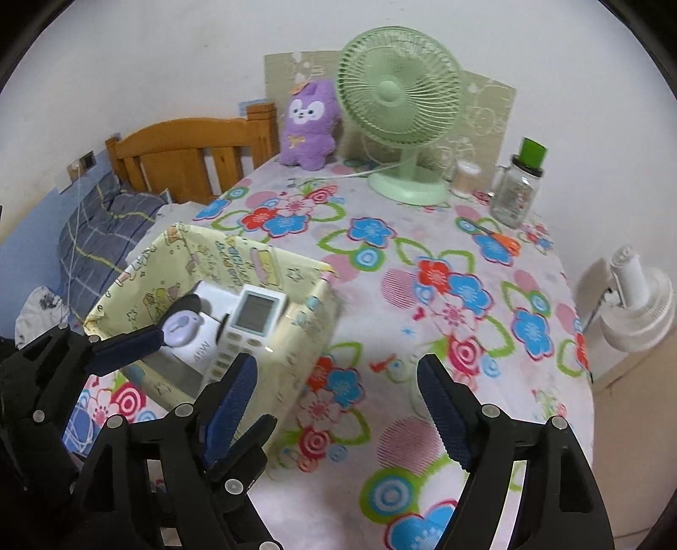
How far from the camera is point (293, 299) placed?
241mm

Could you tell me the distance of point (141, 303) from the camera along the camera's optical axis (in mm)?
222

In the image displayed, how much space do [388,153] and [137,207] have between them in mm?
896

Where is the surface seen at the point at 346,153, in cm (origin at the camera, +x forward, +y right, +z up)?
(59.7, 2.6, 34.5)

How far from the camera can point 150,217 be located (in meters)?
0.723

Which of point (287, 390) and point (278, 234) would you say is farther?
point (278, 234)

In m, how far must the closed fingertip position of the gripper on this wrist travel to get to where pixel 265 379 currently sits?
0.051

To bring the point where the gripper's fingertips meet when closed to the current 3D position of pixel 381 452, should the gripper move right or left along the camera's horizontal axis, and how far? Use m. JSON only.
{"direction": "right", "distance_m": 0.039}

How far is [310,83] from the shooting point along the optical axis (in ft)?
1.503

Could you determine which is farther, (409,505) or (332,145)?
(332,145)

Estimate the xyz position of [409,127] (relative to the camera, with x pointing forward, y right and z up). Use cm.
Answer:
(32.9, 11.0, 24.6)

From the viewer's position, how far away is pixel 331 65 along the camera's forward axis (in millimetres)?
431

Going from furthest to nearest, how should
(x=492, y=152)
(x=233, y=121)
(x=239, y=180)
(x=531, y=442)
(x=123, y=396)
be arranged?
(x=239, y=180)
(x=233, y=121)
(x=492, y=152)
(x=123, y=396)
(x=531, y=442)

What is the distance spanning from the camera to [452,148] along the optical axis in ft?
1.627

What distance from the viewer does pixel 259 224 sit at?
0.407 meters

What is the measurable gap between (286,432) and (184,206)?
0.611 meters

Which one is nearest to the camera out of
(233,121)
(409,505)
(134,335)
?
(134,335)

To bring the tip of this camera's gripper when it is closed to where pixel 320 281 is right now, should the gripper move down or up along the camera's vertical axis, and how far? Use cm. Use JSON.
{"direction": "up", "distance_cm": 4.3}

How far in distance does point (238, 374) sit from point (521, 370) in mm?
305

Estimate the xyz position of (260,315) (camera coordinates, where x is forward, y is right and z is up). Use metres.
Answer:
(0.223, -0.067, -0.023)

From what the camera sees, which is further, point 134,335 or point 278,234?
point 278,234

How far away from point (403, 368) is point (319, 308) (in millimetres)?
121

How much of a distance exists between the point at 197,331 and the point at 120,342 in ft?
0.425

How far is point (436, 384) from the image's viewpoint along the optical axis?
0.091 meters

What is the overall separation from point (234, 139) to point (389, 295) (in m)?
0.629

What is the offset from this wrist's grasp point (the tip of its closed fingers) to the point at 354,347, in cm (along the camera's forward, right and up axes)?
(13.9, 1.7, -2.4)

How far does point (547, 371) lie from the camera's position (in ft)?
0.784
